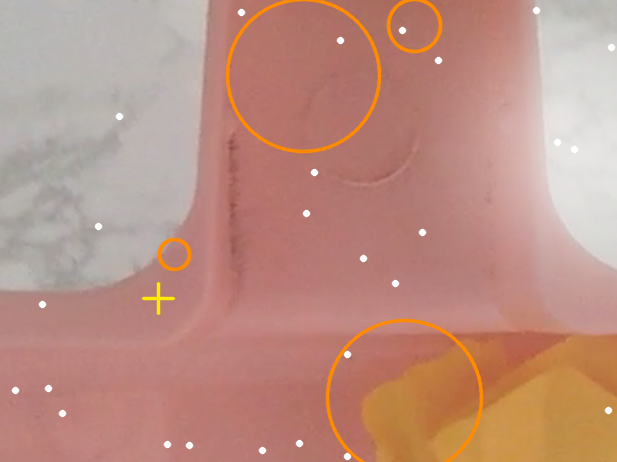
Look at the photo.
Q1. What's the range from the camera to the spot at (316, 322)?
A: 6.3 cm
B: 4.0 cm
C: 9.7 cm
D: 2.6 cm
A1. A

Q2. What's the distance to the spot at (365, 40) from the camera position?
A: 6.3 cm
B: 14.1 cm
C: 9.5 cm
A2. A

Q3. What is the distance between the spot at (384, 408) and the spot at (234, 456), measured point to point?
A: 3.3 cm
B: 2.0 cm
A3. B

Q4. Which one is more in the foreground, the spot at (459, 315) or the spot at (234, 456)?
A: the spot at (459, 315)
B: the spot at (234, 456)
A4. A

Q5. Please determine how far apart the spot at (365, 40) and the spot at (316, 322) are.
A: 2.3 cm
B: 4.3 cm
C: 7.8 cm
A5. A

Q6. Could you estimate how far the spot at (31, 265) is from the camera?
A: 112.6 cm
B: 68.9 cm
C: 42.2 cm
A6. C

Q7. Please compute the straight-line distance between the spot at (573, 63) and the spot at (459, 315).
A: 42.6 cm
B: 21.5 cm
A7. A

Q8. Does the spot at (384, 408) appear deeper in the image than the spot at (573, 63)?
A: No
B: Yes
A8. A

